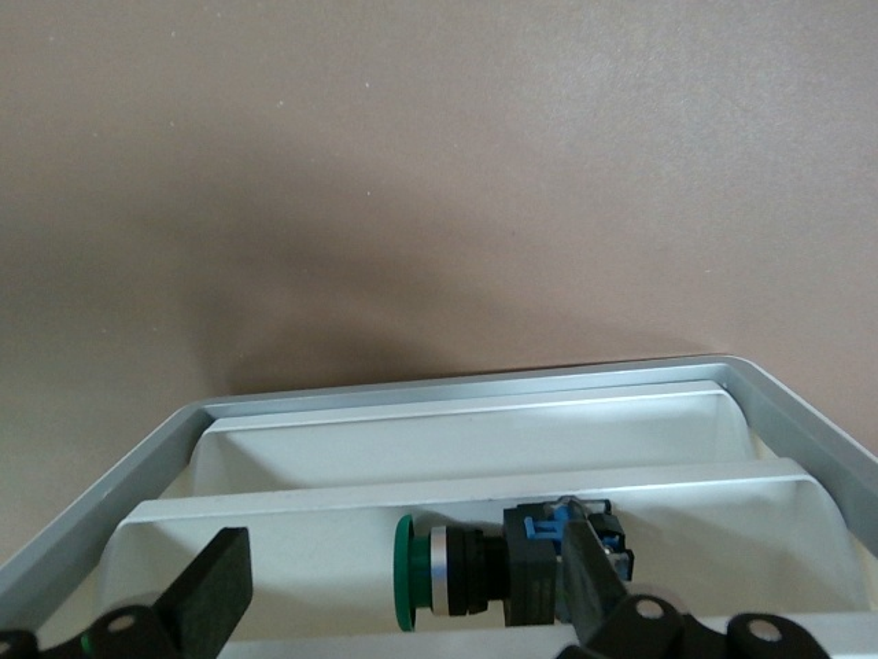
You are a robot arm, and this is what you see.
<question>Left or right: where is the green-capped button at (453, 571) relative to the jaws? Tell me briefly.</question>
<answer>From what I can see, right.</answer>
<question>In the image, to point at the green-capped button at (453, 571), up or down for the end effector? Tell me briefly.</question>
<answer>That's a move down.</answer>
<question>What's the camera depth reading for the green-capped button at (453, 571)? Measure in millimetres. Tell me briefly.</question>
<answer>It's 167 mm away.</answer>
